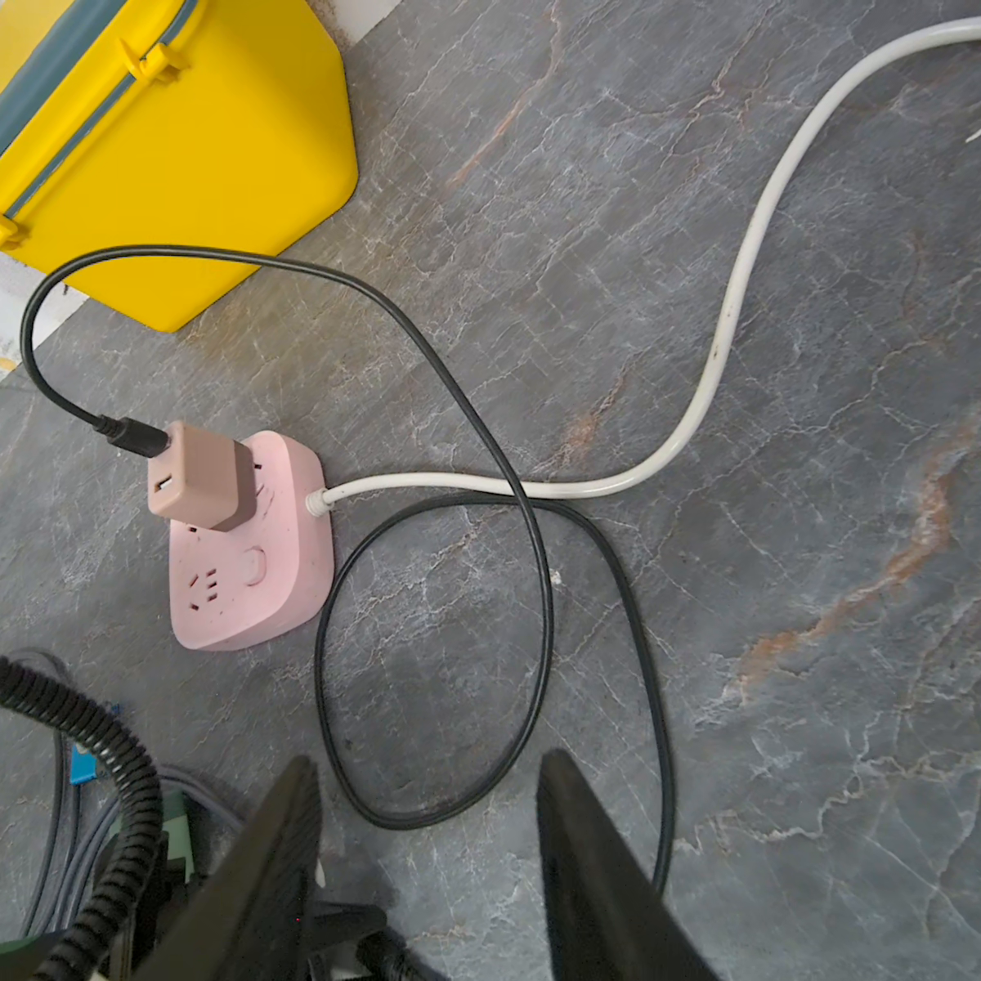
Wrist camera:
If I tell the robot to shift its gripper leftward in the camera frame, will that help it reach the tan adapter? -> Yes
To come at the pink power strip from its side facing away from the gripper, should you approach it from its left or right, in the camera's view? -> Left
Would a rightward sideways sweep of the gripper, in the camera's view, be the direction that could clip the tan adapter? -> No
